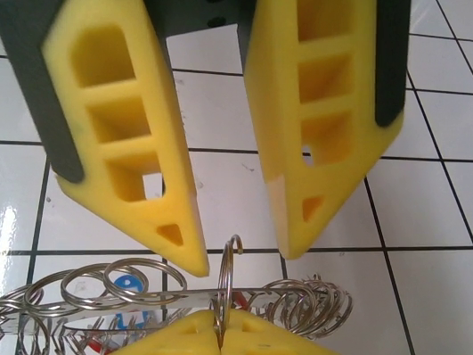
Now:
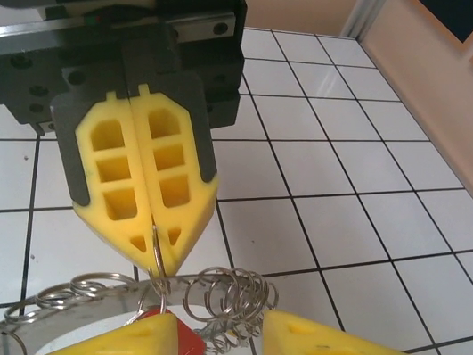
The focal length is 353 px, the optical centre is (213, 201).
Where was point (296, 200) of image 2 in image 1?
hidden
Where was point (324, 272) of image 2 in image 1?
[390, 253]
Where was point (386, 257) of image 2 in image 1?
[470, 243]
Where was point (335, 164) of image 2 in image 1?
[418, 120]
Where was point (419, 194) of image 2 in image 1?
out of view
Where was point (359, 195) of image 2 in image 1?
[444, 162]
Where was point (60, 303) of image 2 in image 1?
moved
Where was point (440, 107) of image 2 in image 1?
out of view
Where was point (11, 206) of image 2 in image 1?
[29, 138]
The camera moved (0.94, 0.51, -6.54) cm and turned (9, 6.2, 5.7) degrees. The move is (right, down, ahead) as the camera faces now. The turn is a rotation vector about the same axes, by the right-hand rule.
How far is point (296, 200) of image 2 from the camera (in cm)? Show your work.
Match in image 1: hidden, so can't triangulate
Depth ~ 44.6 cm
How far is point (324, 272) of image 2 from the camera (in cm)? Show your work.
Match in image 1: (390, 253)
Lens distortion: small
Corrected for the turn = (390, 253) rotated by (-9, -6.2, -5.7) degrees = (356, 291)
Parallax in x = 356 - 324 = 32 px
Pixels from centre = 356 - 213 = 143 px
Depth = (focal length * move right - pixels from centre * move ahead) / parallax = (353 * 0.94 - 143 * (-6.54)) / 32 = (331.82 - (-935.22)) / 32 = 1267.04 / 32 = 39.6 cm
